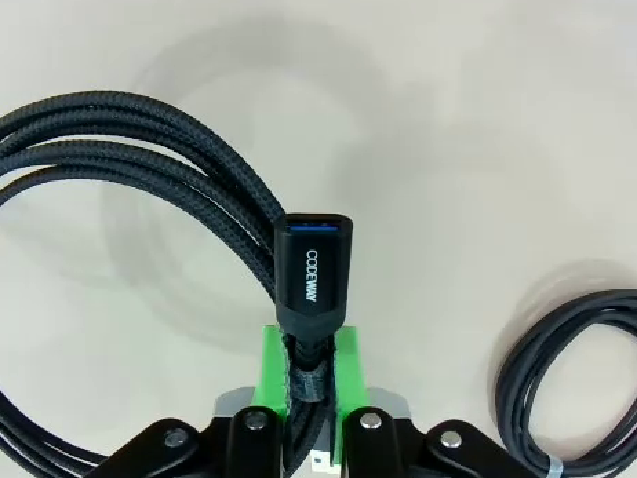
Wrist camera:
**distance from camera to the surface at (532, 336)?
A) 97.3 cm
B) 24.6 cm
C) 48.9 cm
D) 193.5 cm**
B)

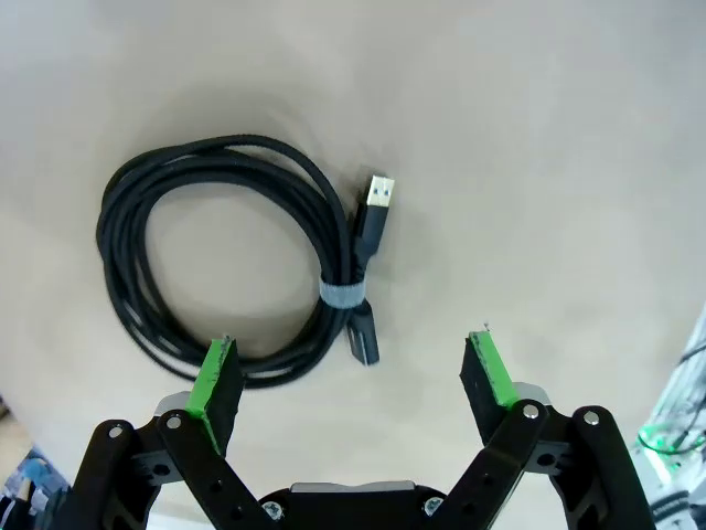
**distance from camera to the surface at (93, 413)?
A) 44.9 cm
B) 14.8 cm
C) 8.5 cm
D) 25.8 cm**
D)

